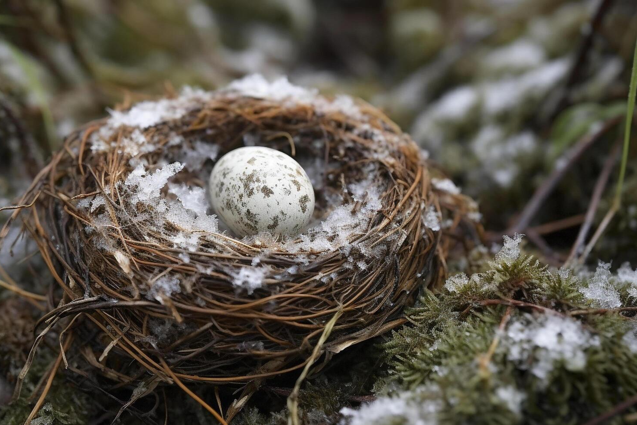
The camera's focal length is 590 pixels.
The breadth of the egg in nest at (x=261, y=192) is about 2.2 centimetres.
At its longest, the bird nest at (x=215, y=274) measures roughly 9.8 centimetres.
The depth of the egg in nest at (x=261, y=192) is 13.9 centimetres.
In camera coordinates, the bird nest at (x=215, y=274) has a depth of 12.2 centimetres.
